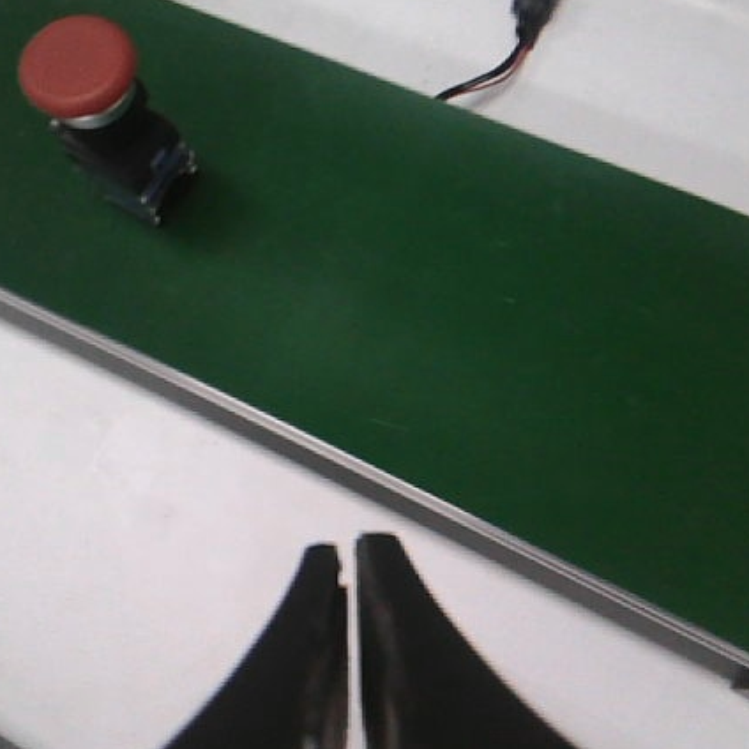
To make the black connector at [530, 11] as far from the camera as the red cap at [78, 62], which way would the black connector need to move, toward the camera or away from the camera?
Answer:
toward the camera
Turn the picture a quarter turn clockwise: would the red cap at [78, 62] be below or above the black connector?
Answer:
above
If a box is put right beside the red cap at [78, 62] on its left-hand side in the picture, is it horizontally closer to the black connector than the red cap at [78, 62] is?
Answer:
no
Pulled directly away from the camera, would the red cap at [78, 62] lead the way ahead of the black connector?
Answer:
no
